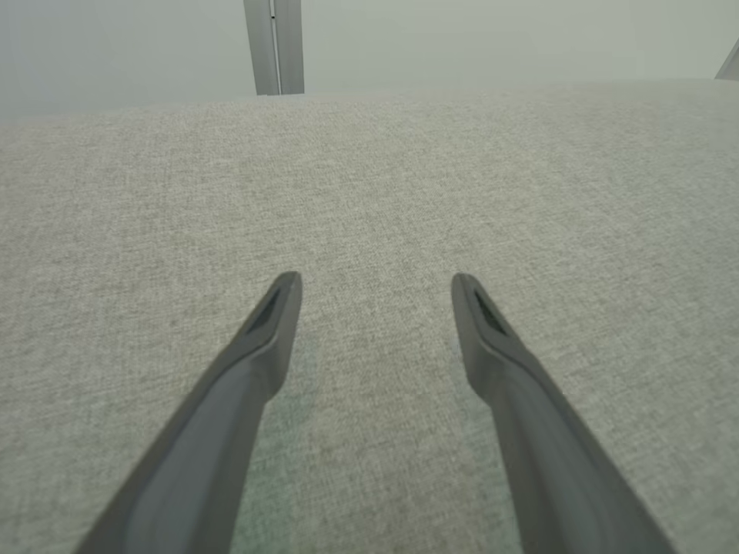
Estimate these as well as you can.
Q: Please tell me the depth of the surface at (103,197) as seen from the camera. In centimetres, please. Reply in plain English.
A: Looking through the camera, the surface at (103,197) is about 16.2 centimetres away.
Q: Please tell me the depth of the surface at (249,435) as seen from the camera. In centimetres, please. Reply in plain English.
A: Looking through the camera, the surface at (249,435) is about 7.3 centimetres away.
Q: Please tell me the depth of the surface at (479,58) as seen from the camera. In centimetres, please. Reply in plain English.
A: Looking through the camera, the surface at (479,58) is about 62.2 centimetres away.
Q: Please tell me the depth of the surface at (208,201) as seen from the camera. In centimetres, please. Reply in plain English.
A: Looking through the camera, the surface at (208,201) is about 16.3 centimetres away.
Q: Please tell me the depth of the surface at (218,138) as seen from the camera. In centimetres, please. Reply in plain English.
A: Looking through the camera, the surface at (218,138) is about 20.8 centimetres away.
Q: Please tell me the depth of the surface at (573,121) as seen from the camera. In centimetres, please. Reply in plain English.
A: Looking through the camera, the surface at (573,121) is about 25.6 centimetres away.
